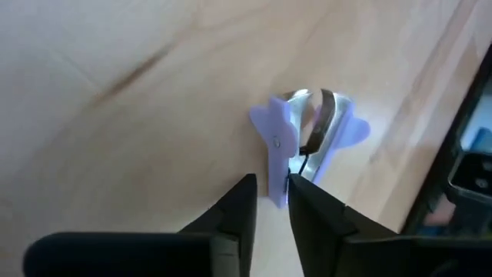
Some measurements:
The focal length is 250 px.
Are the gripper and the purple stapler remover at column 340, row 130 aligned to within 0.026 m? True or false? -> False.
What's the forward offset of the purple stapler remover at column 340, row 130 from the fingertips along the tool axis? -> Around 1.6 cm.
